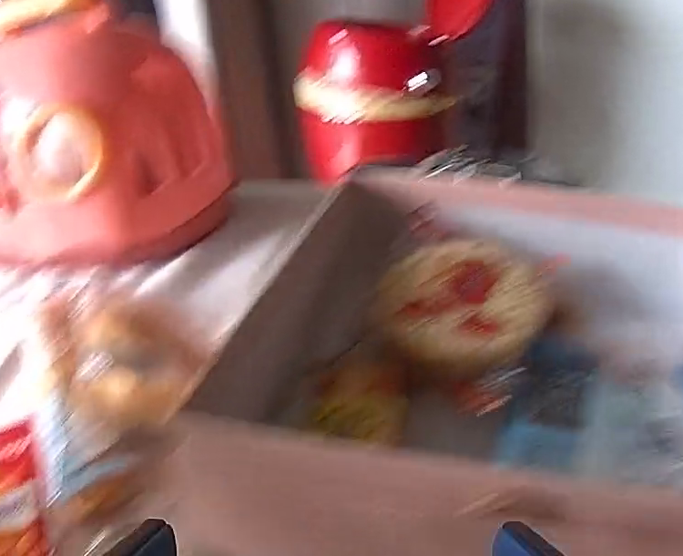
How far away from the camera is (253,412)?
24.6 cm

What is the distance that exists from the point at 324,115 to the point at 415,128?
0.456 feet

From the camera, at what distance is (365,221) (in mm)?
348

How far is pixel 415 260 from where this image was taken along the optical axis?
323 millimetres

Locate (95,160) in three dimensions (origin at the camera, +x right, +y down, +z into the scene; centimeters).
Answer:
(-14.0, -7.0, 37.0)

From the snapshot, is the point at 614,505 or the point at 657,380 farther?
the point at 657,380

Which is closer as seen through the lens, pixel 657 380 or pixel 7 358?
pixel 657 380

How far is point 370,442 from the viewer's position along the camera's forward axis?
252 millimetres

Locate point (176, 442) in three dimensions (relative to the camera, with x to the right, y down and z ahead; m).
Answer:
(-0.051, 0.050, 0.201)

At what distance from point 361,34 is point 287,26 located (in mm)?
314

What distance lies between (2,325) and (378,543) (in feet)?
0.96

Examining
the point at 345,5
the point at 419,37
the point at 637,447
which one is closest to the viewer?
the point at 637,447

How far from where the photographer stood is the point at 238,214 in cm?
47.0

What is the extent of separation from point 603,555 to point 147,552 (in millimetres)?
127

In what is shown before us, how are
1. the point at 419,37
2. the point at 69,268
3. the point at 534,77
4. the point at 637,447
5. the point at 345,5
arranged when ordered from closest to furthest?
the point at 637,447
the point at 69,268
the point at 419,37
the point at 345,5
the point at 534,77

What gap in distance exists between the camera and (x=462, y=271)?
312 mm

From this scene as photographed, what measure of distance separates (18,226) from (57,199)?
4.6cm

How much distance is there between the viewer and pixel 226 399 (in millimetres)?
229

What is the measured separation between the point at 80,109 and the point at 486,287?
244 mm

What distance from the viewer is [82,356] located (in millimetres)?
291

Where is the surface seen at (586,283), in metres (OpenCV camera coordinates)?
(0.126, 0.000, 0.335)

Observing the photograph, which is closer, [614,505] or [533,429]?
[614,505]

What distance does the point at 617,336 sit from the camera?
310mm
